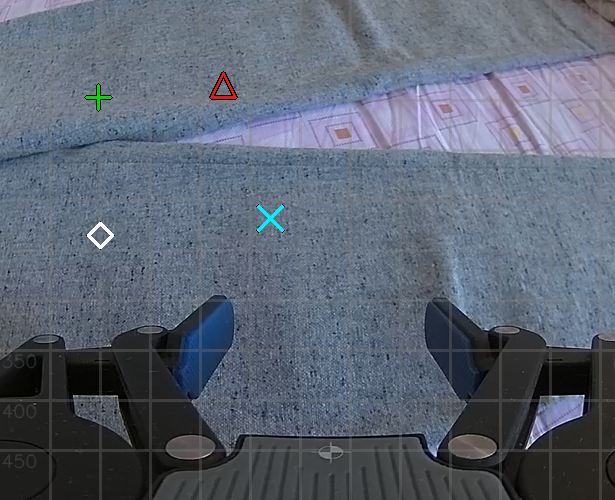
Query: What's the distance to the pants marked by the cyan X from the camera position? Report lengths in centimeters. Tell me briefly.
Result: Somewhere near 25.9 centimeters.
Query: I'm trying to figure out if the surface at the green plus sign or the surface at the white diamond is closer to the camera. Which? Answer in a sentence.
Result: The surface at the white diamond sits closer.
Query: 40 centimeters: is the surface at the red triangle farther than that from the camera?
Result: No.
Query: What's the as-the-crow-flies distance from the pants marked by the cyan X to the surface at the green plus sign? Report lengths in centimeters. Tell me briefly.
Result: ~15.8 centimeters
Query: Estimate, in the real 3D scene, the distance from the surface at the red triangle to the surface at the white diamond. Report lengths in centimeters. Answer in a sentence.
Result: My estimate is 13.7 centimeters.
